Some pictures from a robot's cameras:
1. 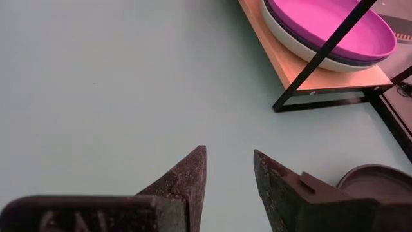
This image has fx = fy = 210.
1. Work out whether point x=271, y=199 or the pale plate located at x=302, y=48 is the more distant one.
pale plate located at x=302, y=48
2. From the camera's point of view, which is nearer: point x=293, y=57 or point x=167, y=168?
point x=167, y=168
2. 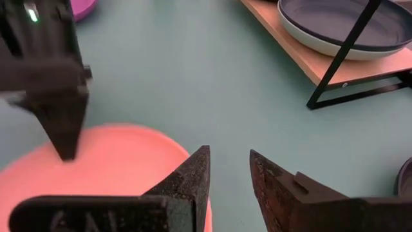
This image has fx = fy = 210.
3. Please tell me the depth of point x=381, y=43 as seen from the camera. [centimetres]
28.0
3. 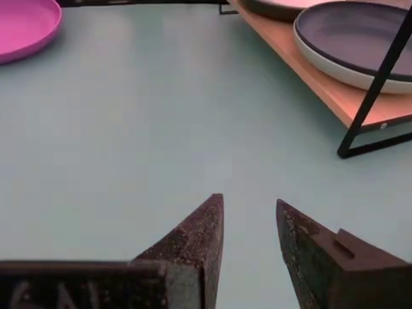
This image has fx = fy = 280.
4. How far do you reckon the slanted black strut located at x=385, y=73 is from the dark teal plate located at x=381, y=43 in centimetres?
16.4
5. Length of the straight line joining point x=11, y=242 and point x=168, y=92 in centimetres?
22.7
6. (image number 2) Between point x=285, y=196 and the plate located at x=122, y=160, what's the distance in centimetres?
19.0
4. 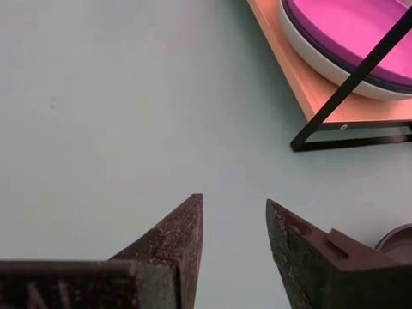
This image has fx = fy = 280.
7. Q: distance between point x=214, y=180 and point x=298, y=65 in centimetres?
15.0
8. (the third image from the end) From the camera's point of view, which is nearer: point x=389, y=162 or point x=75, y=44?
point x=75, y=44
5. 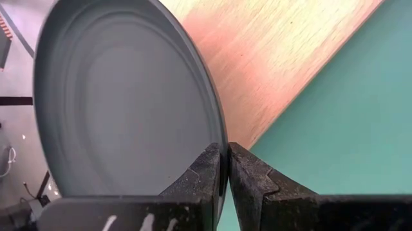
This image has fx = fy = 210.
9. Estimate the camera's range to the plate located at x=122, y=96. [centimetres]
16.4
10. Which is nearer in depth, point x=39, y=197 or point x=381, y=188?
point x=381, y=188
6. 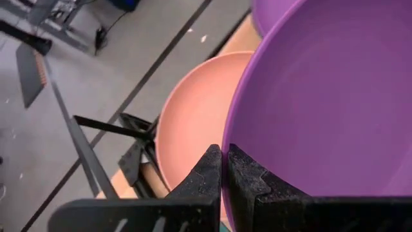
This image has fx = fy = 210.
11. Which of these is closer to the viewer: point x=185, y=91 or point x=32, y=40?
point x=185, y=91
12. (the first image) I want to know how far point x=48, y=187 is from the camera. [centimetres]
17.6
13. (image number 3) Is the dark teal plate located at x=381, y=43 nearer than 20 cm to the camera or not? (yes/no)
No
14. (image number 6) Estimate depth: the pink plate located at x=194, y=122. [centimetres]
30.3
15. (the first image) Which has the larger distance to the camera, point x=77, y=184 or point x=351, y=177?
point x=351, y=177
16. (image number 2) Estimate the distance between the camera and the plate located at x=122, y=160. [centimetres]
21.6
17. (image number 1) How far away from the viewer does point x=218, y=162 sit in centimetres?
22.8
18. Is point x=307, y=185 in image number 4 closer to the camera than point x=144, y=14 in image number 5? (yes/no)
No
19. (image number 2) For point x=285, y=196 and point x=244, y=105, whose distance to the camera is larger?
point x=244, y=105
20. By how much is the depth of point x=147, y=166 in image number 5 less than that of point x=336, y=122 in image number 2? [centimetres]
12.9
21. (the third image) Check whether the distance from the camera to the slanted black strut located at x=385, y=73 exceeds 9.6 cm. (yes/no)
Yes
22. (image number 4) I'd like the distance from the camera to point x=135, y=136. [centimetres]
24.4
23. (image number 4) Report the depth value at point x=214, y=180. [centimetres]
24.4
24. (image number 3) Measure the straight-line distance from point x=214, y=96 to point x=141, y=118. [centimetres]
9.8
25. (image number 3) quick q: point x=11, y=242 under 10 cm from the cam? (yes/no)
No
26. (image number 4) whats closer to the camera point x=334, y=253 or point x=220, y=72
point x=334, y=253
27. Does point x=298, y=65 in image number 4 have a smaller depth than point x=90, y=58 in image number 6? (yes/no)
Yes
